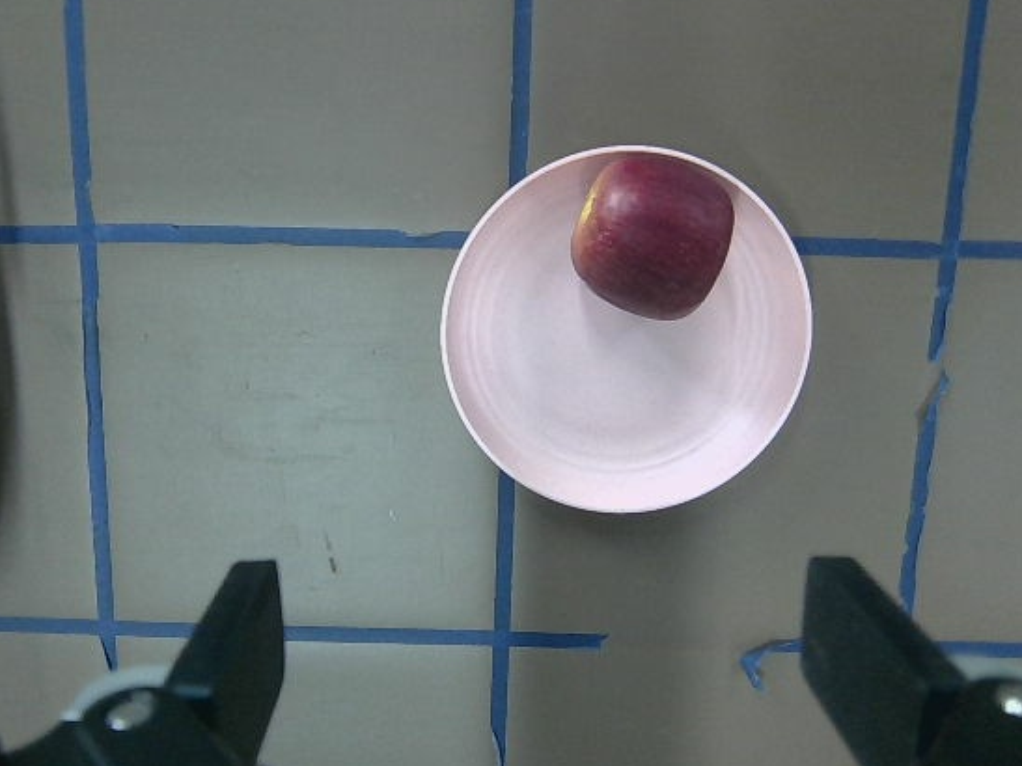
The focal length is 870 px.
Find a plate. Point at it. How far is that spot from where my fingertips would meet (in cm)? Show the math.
Where the fingertips would meet: pixel (540, 582), depth ≈ 15.9 cm
Plate: pixel (614, 410), depth ≈ 49.3 cm
Ahead = object depth − fingertip depth = 49.3 − 15.9 = 33.4 cm
Right of the fingertips ≈ 6.6 cm
Down from the fingertips ≈ -1.6 cm
Total distance = √(ahead² + right² + down²) = √(33.4² + 6.6² + (-1.6)²) = 34.1 cm
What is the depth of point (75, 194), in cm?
48.3
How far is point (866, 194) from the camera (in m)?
0.48
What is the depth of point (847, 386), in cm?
49.7
